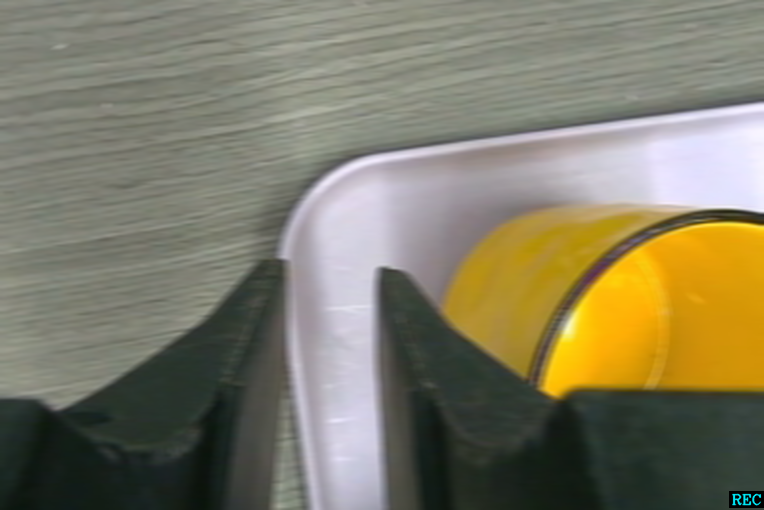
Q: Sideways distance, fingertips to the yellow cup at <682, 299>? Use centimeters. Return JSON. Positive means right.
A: {"right_cm": 10.8}
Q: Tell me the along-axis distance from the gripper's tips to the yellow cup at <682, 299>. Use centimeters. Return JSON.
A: {"result_cm": 3.9}
